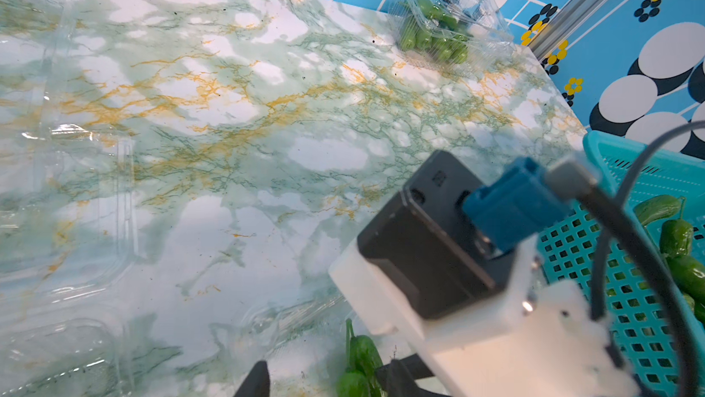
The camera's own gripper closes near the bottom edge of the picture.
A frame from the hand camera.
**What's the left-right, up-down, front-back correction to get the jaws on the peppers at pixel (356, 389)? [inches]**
The fingertips need to go 0.8 inches to the right, 3.4 inches down and 2.0 inches forward.

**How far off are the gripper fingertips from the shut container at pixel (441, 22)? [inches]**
The fingertips are 17.1 inches from the shut container at pixel (441, 22).

